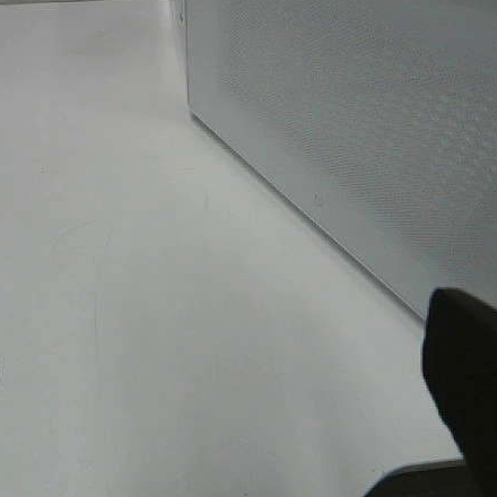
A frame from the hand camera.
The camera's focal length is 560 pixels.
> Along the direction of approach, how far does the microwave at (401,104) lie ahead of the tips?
219 mm in the pointing direction.
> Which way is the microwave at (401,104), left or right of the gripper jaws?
I'd say right.
